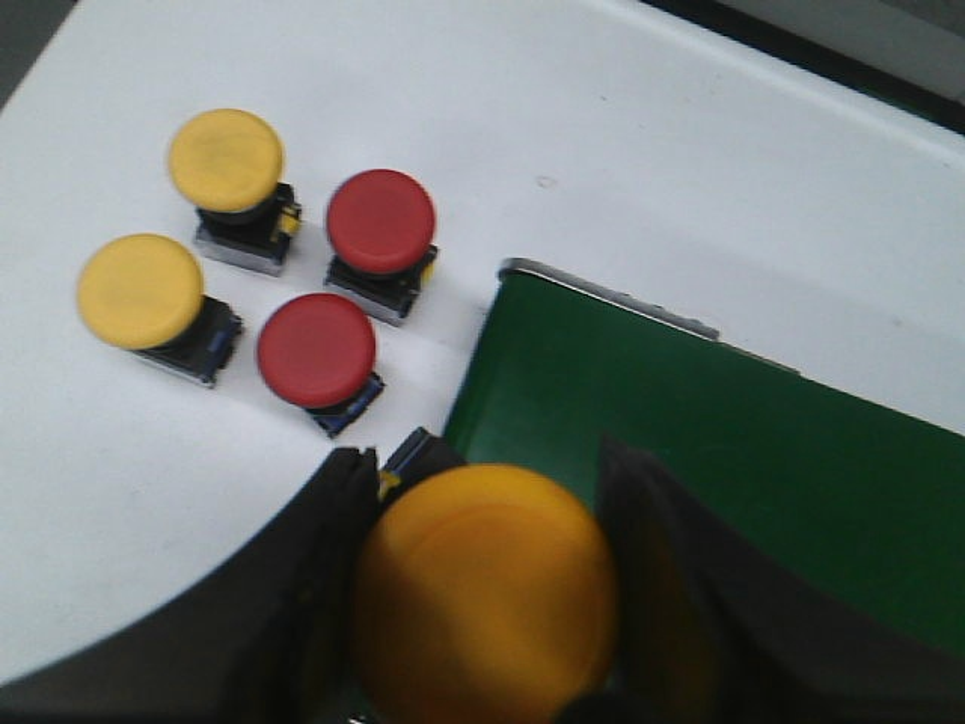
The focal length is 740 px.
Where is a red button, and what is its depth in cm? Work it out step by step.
Pixel: (380, 219)
Endpoints: (327, 221), (435, 221)
Apparent size = 435 - 327 = 108 px
Physical size ≈ 3.6 cm
Depth = focal length * physical size / apparent size = 740 * 3.6 / 108 = 24.7 cm
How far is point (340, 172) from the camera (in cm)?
33.6
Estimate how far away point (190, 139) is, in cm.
25.2
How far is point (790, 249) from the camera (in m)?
0.36
